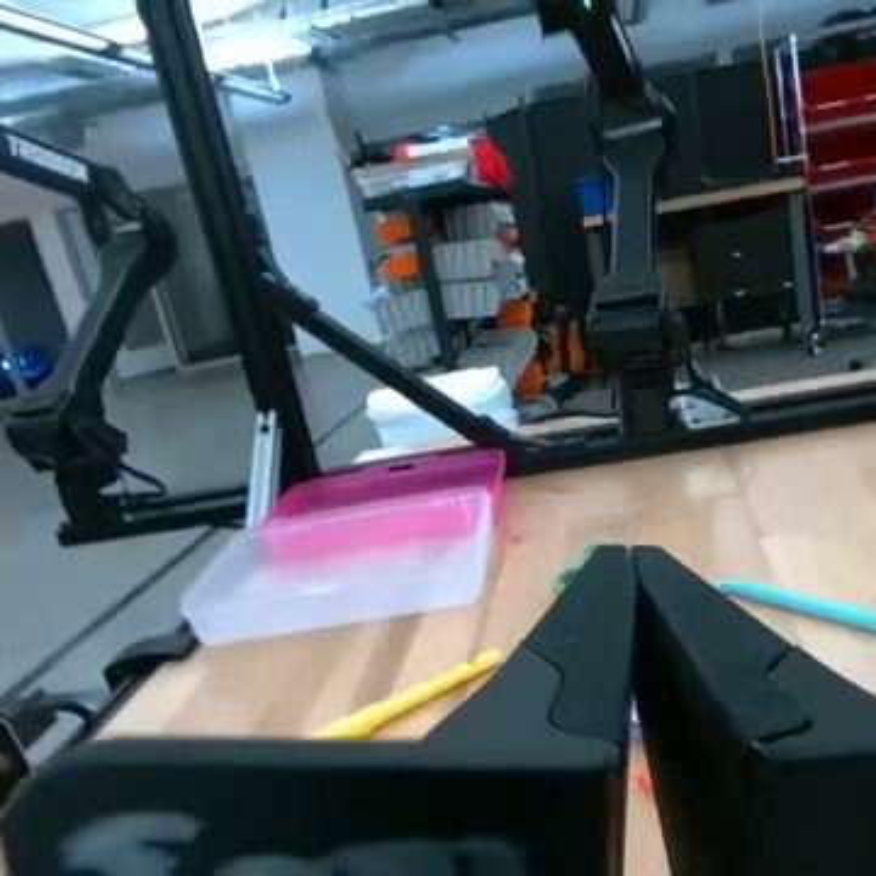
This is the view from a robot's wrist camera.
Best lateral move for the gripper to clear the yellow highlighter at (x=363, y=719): right.
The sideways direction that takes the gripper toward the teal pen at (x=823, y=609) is right.
